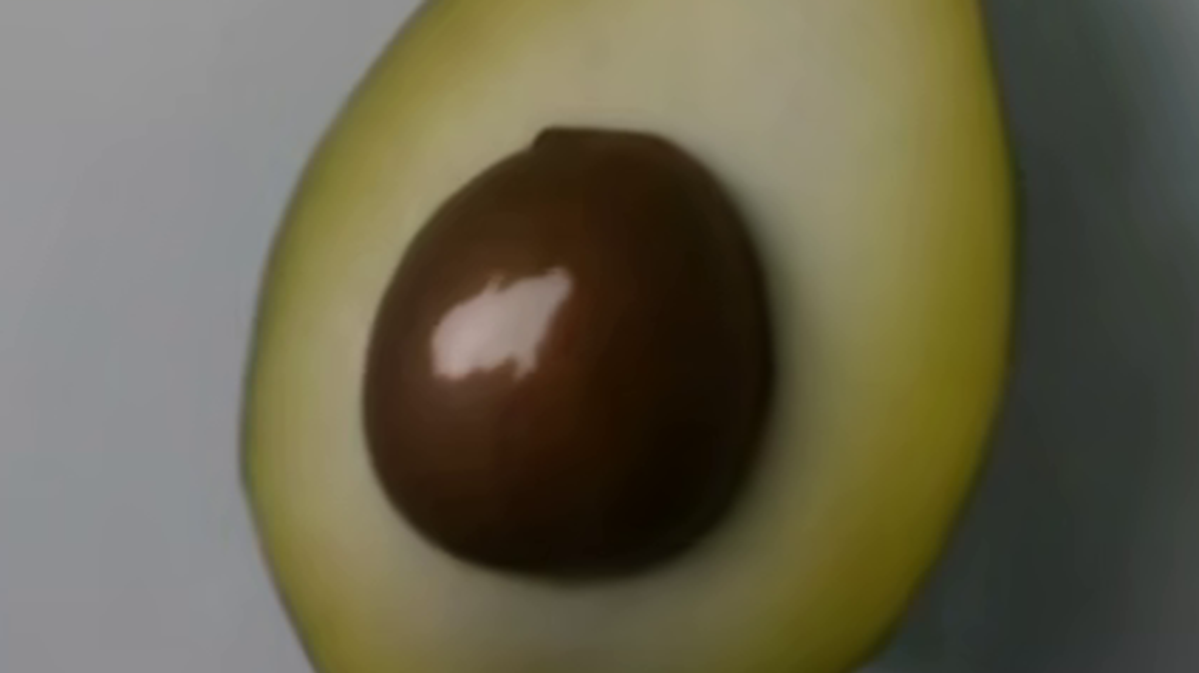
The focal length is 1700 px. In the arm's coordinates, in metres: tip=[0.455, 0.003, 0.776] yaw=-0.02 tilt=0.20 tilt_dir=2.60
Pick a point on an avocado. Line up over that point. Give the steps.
Avocado: at (634, 309)
Going straight down, the gripper lands at: (634, 498)
Offset right in the image ~ 0.000 m
Offset up in the image ~ 0.014 m
Image right, in the arm's axes = (cos(yaw), sin(yaw)) = (cos(-0.02), sin(-0.02)) = (1.000, -0.020)
Image up, in the arm's axes = (-sin(yaw), cos(yaw)) = (0.020, 1.000)
Move = offset right * image right + offset up * image up = 0.000 * (1.000, -0.020) + 0.014 * (0.020, 1.000) = (0.000, 0.014) m
Goal = tip + move = (0.455, 0.003) + (0.000, 0.014) = (0.455, 0.017) m
Length of the move = sqrt(0.000**2 + 0.014**2) = 0.014 m
Lined up before the move (within 0.02 m)? 0.014 < 0.02, so yes
